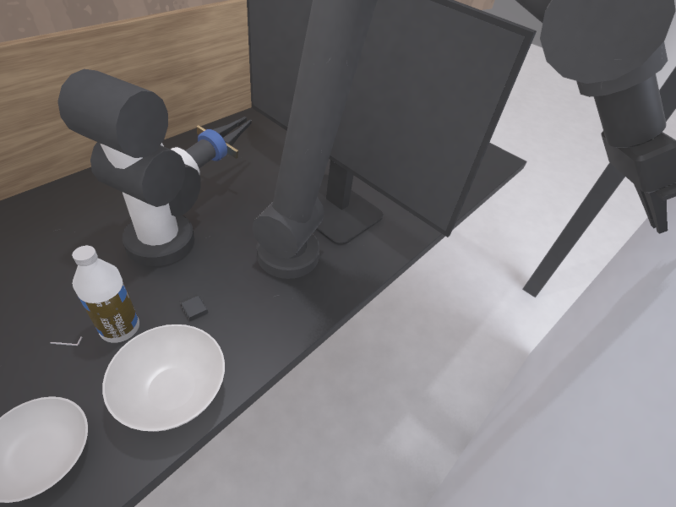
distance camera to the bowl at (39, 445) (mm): 615
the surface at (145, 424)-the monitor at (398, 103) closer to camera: surface at (145, 424)
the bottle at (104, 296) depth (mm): 654
